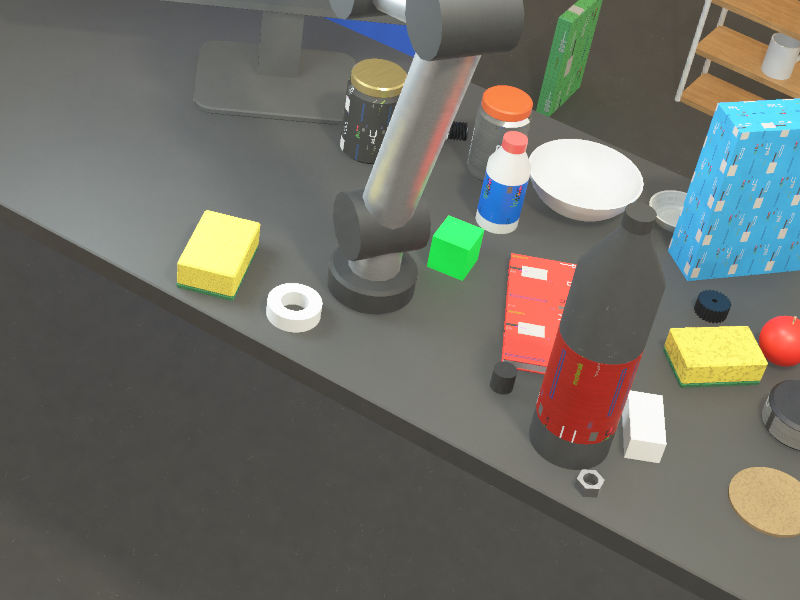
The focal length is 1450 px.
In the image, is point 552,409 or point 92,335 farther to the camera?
point 92,335

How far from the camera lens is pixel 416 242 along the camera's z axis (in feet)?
5.310

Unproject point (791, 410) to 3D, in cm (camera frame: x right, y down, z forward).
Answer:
(42.8, 12.1, 158.2)

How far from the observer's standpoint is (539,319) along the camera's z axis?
5.484 feet

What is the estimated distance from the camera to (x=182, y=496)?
240.6 cm

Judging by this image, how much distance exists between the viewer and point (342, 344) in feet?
5.291

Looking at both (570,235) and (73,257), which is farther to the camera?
(570,235)

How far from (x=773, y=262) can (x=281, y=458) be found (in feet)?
3.337

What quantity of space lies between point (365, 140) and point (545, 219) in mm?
250

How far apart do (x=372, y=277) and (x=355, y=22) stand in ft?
3.974

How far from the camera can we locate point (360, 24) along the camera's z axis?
274.2 cm

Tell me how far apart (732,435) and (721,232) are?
27.6 centimetres

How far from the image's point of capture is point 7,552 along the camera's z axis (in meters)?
2.272

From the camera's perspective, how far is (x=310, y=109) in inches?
76.04

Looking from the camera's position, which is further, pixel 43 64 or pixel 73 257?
pixel 43 64

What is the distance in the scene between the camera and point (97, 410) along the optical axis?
8.279 feet

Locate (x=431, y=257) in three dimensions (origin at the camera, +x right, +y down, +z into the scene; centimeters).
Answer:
(3.8, -5.1, 172.4)
